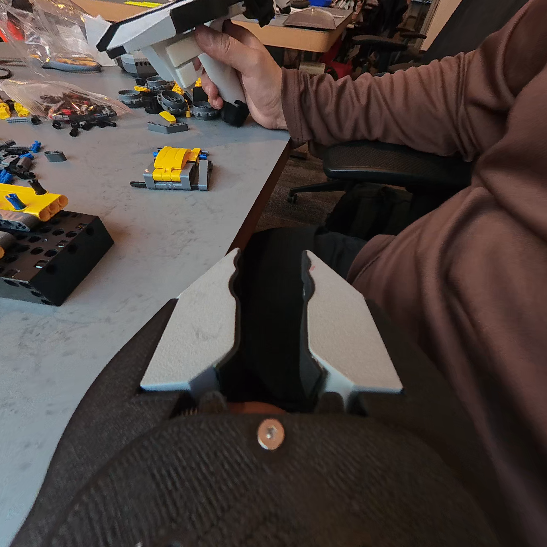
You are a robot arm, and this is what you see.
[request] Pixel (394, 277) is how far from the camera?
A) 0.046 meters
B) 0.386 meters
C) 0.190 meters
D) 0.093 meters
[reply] C) 0.190 meters
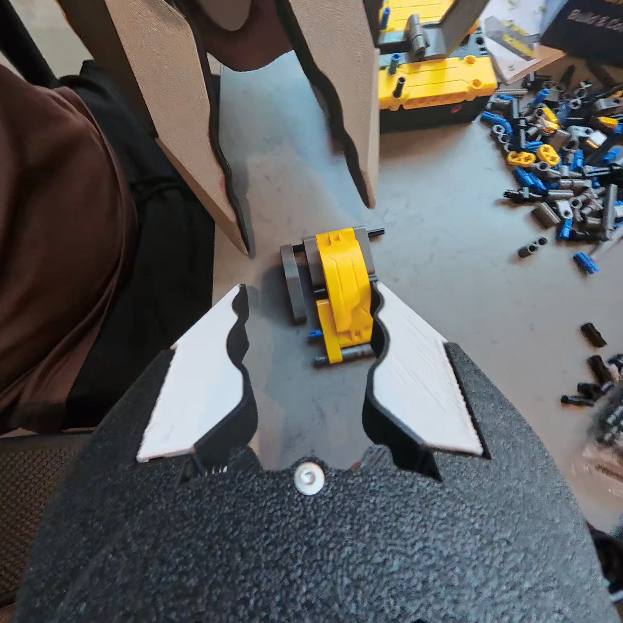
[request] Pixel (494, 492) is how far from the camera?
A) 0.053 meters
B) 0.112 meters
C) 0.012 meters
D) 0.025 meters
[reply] A) 0.053 meters
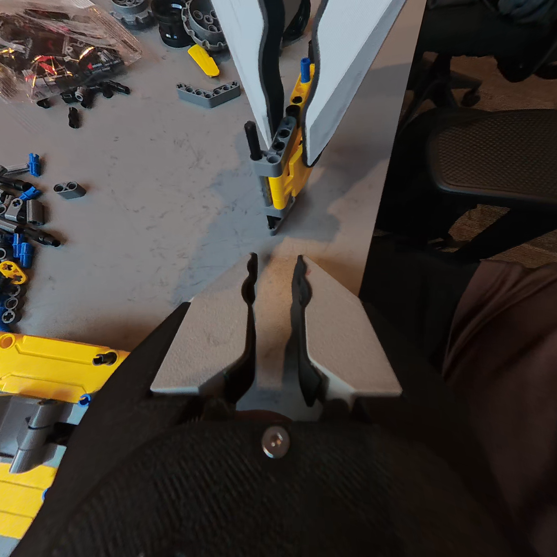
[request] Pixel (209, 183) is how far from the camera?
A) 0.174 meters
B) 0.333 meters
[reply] A) 0.174 meters
